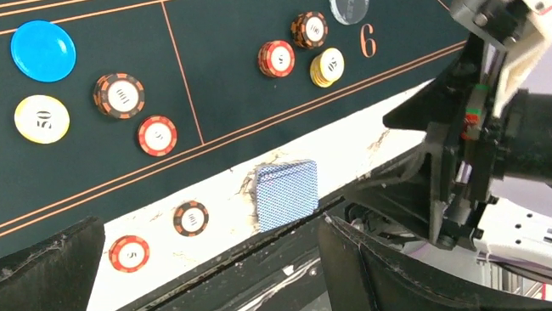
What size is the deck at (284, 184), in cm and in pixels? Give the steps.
True span ≈ 7.6 cm
Endpoints: (282, 163), (289, 222)
Span in pixels = √((289 − 282)² + (222 − 163)²) = 59 px
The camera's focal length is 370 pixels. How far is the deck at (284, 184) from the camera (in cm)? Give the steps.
Distance = focal length × true span / span in pixels = 370 × 7.6 / 59 = 47.7 cm
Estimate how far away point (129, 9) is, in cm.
34.5
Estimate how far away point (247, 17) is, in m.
0.410
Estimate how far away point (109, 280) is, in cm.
38.4
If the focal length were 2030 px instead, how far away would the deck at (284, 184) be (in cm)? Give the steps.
Distance = focal length × true span / span in pixels = 2030 × 7.6 / 59 = 261.5 cm
